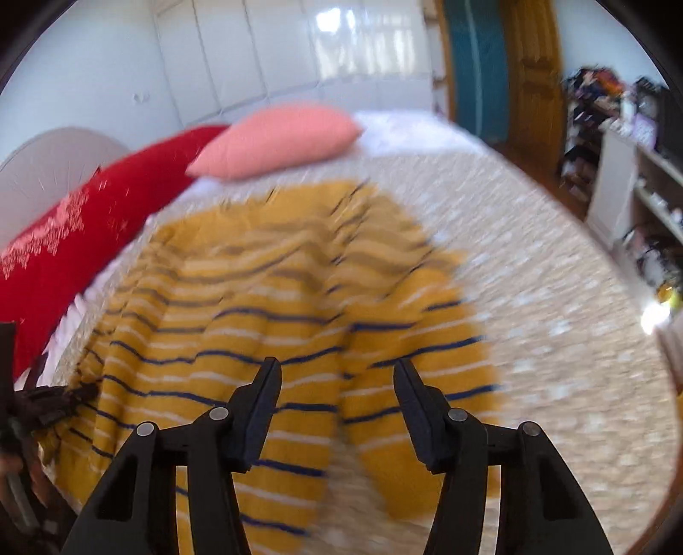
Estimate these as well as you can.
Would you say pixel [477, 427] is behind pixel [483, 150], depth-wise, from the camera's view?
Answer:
Nope
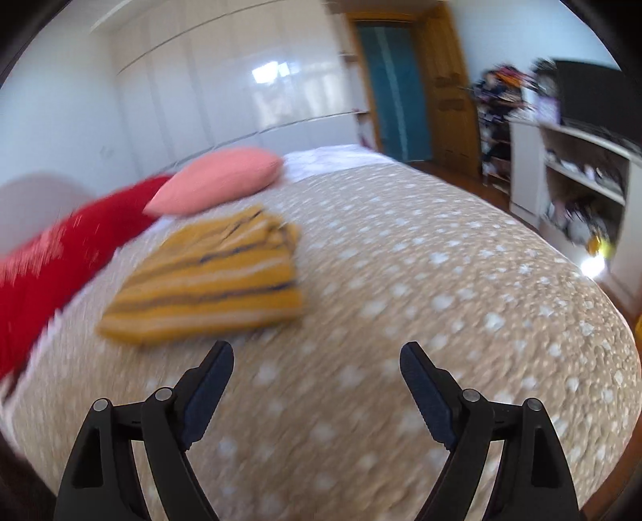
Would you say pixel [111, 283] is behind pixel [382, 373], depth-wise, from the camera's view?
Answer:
Yep
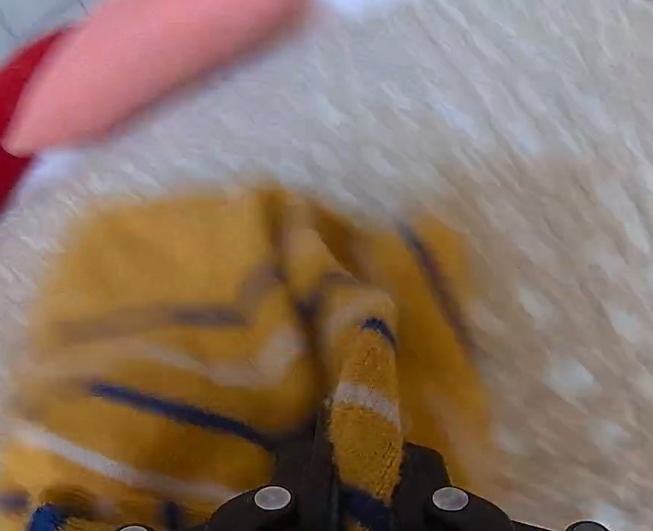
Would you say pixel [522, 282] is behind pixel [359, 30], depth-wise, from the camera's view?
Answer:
Nope
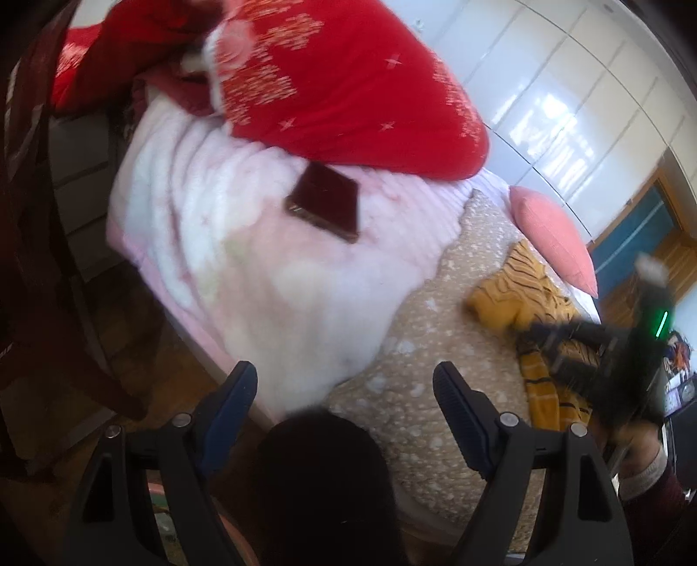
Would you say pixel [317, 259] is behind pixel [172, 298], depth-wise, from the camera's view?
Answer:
Nope
